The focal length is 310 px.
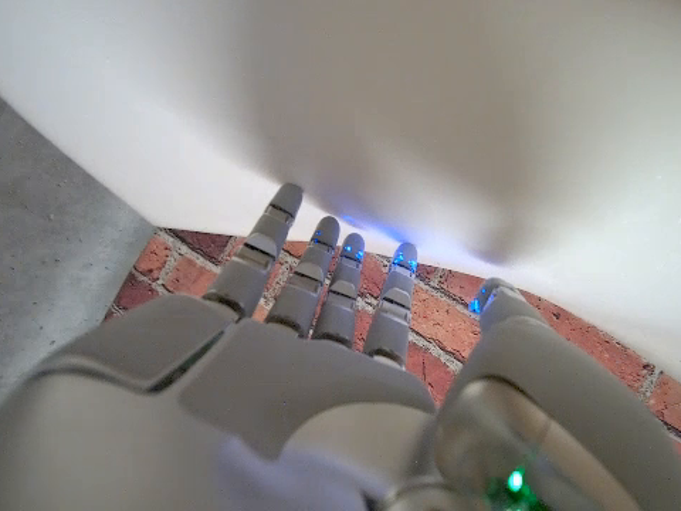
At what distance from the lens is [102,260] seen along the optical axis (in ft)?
1.77

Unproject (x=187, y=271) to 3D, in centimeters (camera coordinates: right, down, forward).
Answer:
(-23.5, 2.4, 50.7)

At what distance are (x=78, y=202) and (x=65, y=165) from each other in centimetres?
5.4

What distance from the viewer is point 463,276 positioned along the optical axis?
1.437 feet

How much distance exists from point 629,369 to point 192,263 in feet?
2.09

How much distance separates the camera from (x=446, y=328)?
437 millimetres

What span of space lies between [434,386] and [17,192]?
584 mm

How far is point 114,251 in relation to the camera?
535 millimetres

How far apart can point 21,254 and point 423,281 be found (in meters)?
0.55

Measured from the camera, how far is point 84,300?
0.54 meters

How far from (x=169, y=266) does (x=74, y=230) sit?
0.14 m

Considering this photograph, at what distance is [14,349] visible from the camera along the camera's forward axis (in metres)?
0.51

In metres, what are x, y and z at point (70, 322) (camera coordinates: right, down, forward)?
(-0.445, 0.104, 0.549)

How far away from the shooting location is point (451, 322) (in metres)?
0.44

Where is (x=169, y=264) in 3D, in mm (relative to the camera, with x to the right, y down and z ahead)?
(-266, 14, 514)

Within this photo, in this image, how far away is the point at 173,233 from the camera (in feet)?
1.69

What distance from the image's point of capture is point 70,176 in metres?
0.46
